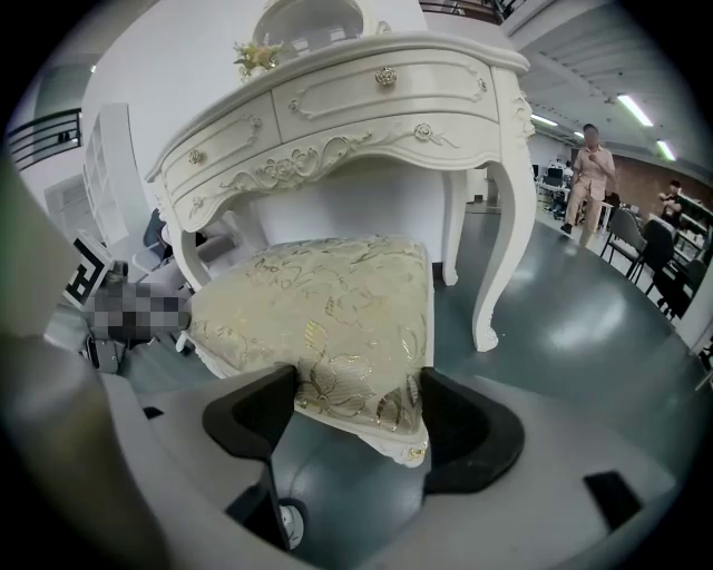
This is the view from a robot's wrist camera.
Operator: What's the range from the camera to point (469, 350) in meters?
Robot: 0.48 metres
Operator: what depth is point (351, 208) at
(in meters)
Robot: 0.68 metres
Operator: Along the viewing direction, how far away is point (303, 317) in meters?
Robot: 0.10 metres
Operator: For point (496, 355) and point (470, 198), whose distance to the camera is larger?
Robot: point (470, 198)
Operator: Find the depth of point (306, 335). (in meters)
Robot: 0.09 metres
